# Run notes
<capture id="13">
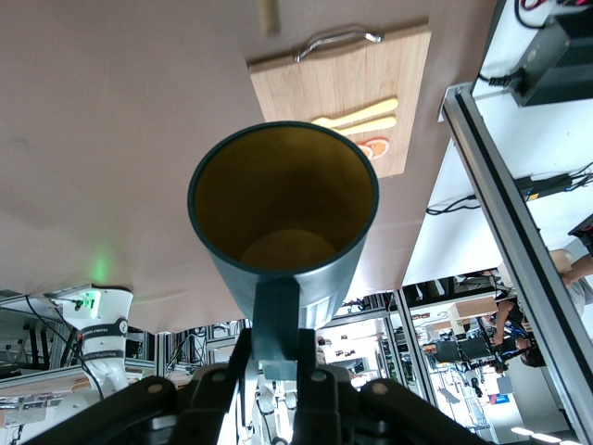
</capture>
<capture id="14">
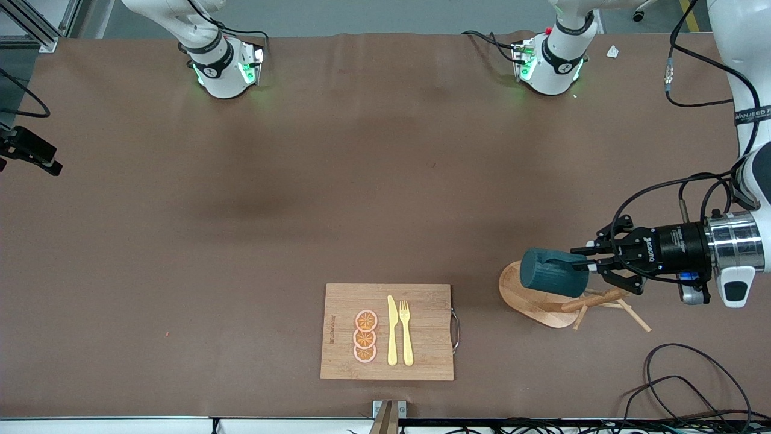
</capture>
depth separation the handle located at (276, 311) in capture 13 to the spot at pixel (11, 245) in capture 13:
652 millimetres
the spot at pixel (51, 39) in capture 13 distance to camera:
404 millimetres
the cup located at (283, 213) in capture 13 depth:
229 millimetres
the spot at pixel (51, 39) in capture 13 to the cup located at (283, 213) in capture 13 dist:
382 millimetres
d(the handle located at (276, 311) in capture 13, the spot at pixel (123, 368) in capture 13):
1130 millimetres
